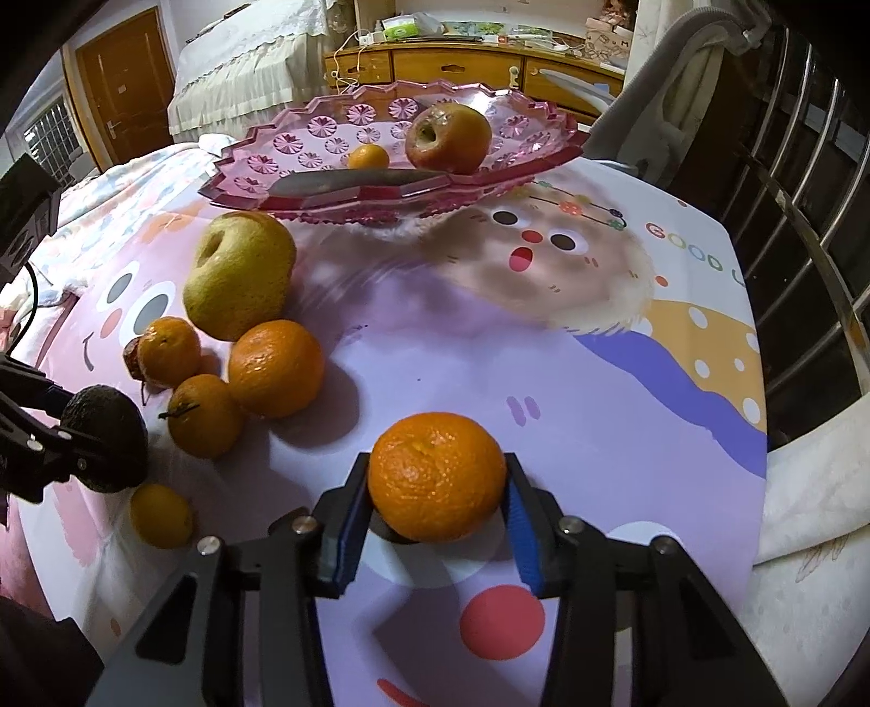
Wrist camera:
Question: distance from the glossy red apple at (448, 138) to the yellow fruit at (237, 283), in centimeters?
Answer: ~17 centimeters.

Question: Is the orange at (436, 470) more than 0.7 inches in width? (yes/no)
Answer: Yes.

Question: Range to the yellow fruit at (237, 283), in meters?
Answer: ~0.13 meters.

